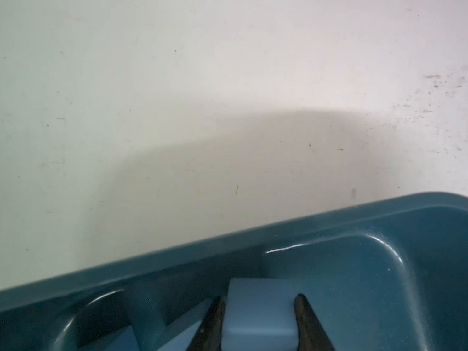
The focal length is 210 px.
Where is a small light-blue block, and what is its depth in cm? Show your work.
Pixel: (259, 326)
Edges: (222, 328), (297, 328)
Size in pixels = 297 - 222 = 75 px
True size: about 2.6 cm
Depth = focal length * true size / size in pixels = 210 * 2.6 / 75 = 7.3 cm
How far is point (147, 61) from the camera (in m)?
0.14
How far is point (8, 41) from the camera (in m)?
0.14
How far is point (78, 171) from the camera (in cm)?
12.9
